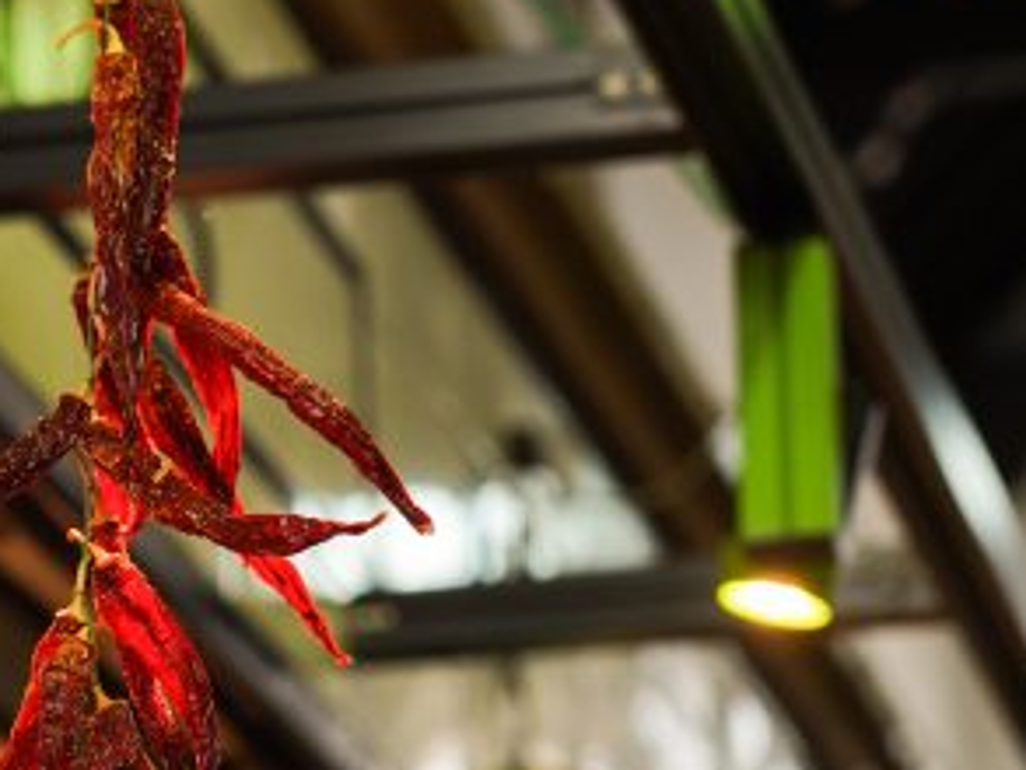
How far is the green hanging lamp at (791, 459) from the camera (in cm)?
388.3
